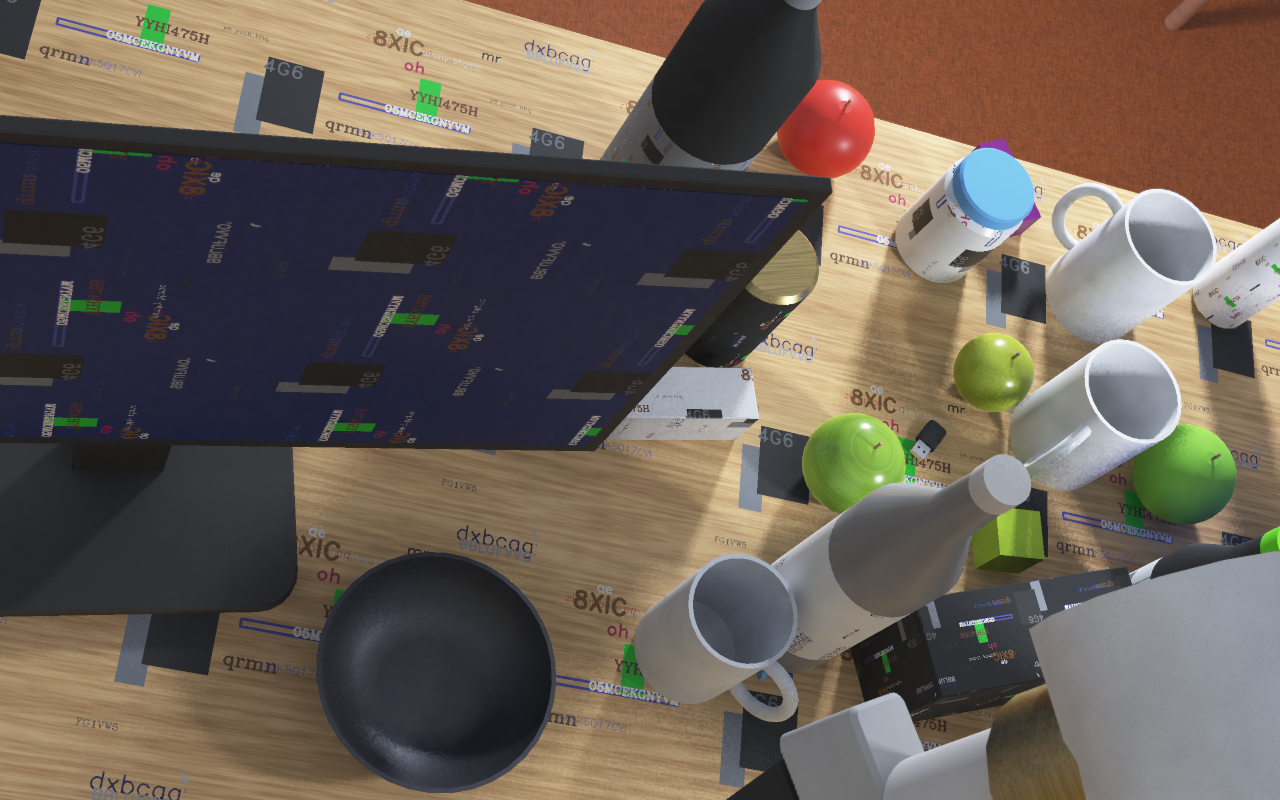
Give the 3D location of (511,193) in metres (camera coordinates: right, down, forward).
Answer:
(-0.058, -0.093, 0.808)

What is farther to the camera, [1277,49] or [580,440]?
[1277,49]

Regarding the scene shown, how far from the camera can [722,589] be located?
119.8 cm

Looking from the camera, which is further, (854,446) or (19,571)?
(854,446)

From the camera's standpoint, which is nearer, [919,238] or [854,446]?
[854,446]

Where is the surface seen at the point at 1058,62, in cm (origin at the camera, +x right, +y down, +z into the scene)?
(65.7, -53.0, 280.4)

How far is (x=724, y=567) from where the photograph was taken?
1158mm

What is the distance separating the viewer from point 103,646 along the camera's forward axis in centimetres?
108.6

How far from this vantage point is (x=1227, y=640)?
1.913 ft

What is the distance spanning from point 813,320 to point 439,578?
374 millimetres

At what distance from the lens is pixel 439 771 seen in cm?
111.0

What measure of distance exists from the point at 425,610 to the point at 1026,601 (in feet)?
1.319

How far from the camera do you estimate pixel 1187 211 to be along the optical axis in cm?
138.0

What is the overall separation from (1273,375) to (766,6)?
2.122ft

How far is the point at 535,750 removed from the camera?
115.4 centimetres

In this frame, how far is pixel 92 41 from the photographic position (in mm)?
1234

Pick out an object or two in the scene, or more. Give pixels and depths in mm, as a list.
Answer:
- jar [964, 215]: 1324 mm
- mug [1113, 271]: 1362 mm

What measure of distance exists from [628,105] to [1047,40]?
162.1cm
